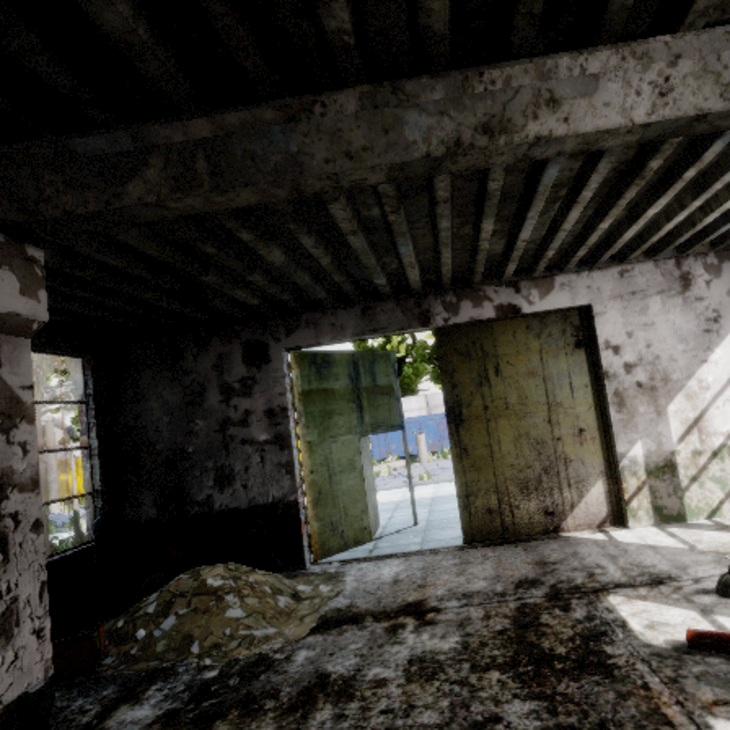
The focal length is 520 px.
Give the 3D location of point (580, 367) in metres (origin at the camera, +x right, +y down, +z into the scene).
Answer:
(3.89, 0.05, 8.94)

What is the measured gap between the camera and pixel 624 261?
851 centimetres

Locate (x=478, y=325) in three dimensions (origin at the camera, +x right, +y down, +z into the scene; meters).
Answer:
(2.10, -0.72, 9.32)

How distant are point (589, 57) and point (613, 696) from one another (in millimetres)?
4548

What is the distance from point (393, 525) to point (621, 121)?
1062 cm

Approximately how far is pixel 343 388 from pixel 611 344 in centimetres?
514

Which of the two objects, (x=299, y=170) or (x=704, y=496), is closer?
(x=299, y=170)

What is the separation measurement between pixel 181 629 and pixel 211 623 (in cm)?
35

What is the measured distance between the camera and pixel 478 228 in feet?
20.7

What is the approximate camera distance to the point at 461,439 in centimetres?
921

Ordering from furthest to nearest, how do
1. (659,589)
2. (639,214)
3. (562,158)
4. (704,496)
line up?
(704,496) → (639,214) → (659,589) → (562,158)

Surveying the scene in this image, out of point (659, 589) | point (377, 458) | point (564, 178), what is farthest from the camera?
point (377, 458)

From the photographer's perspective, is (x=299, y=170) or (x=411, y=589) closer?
(x=299, y=170)

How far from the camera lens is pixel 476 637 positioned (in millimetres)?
5378

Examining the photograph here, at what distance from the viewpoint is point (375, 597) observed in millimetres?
7181

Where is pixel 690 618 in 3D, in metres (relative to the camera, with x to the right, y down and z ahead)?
(3.29, 2.56, 4.91)

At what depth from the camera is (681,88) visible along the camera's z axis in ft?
9.42

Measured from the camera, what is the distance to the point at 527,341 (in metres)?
9.14

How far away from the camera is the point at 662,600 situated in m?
5.44

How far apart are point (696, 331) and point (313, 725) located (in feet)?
26.7

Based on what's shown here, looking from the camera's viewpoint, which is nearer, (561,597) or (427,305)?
(561,597)

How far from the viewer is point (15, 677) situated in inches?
135

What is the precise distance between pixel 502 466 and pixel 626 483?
6.85 feet
